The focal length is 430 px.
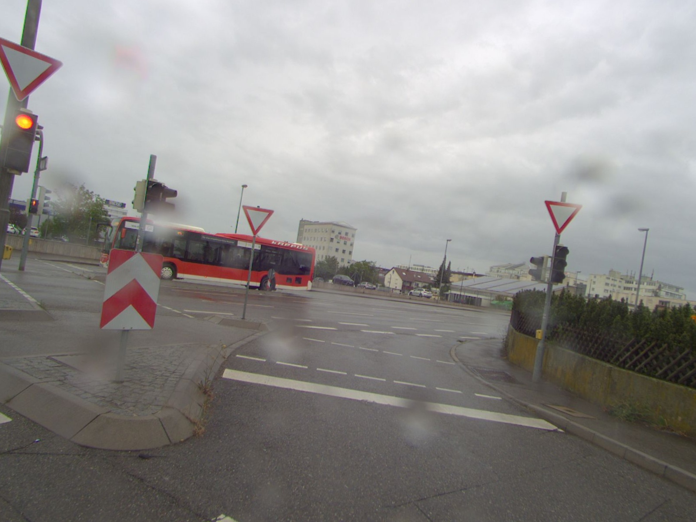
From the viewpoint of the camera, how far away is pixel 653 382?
6.93m

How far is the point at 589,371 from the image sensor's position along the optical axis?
8375mm

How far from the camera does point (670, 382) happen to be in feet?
22.2

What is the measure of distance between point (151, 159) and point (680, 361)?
9.91 meters

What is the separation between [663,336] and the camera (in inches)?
274

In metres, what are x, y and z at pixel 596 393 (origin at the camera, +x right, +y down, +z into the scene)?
(4.77, 2.45, 8.01)

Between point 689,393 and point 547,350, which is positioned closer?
point 689,393

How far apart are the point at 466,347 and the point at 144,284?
12.9m

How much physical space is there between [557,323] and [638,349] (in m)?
2.88

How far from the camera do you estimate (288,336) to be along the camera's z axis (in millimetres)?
10860

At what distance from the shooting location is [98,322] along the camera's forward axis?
28.4ft

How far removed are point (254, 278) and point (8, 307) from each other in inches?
715

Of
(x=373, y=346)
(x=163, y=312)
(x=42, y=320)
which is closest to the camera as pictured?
(x=163, y=312)

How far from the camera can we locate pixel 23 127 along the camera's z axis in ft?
20.6

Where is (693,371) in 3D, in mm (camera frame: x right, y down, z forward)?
(5500, 1691, 6615)

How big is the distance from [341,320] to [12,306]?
11.2m

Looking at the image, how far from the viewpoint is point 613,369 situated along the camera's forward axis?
7662mm

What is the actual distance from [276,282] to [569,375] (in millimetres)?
20245

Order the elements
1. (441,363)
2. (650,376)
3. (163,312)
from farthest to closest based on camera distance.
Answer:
(441,363), (650,376), (163,312)

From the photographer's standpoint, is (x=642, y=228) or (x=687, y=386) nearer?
(x=687, y=386)

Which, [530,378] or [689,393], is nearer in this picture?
[689,393]

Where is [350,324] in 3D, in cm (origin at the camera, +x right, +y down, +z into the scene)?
(12, 239, 1672)

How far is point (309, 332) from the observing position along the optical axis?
40.4ft
